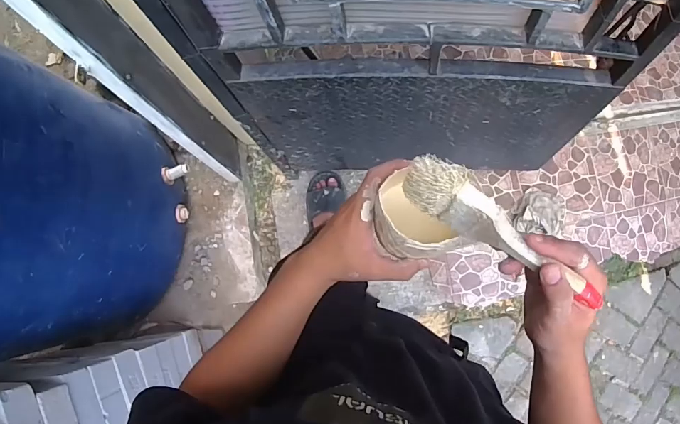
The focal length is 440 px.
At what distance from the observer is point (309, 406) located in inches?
10.20

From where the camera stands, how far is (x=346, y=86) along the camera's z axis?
31.07 inches

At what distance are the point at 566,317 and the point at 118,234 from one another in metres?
1.028

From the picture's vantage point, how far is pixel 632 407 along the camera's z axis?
4.142 ft

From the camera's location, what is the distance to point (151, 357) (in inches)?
42.62

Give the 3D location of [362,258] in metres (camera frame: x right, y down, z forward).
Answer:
(0.020, 0.043, 0.403)

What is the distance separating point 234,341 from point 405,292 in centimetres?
104.9

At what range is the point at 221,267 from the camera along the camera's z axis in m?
1.427

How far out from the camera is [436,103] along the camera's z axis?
844 mm

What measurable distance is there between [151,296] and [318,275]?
1.150 metres

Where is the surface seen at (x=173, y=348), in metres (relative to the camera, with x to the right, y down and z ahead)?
(-0.510, 0.412, 1.213)

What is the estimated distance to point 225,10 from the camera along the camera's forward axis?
0.609 metres

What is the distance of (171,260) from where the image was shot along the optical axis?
4.515ft

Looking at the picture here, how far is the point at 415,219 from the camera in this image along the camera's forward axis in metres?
0.432

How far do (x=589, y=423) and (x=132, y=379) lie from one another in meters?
1.025

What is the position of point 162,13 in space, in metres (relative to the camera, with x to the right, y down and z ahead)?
(-0.261, -0.280, 0.546)

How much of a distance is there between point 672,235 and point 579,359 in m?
1.422
